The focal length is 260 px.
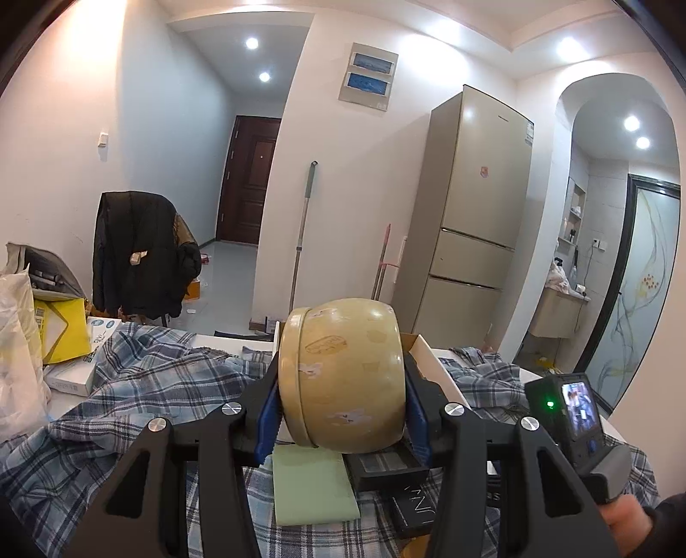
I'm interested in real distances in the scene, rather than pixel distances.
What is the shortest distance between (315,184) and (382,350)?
1593mm

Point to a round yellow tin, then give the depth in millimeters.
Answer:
(341, 378), 85 millimeters

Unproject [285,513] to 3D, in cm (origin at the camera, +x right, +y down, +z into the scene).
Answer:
(-4.7, 18.3, 15.4)

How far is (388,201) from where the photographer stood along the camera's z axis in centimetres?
160.2

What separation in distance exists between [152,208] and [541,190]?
2296 millimetres

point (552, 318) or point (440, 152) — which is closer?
point (440, 152)

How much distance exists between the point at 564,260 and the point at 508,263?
1361mm

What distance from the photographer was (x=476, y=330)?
1.44 m

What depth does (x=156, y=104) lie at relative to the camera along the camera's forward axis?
139.8cm

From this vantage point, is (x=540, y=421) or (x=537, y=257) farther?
(x=537, y=257)

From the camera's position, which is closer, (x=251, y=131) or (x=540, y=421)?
(x=540, y=421)

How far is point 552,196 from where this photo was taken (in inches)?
49.39

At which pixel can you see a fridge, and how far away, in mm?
[476,215], 1191 mm

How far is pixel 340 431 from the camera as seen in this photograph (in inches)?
3.33

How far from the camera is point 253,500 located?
0.16m

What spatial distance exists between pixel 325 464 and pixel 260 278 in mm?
1578

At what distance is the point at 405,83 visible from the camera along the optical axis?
132.8 cm

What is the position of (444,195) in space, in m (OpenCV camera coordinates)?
(0.510, -0.470, 1.195)

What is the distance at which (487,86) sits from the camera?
134.1cm

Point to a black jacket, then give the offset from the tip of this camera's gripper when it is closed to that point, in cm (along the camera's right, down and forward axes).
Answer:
(137, 253), offset (-101.9, -21.4, 88.2)
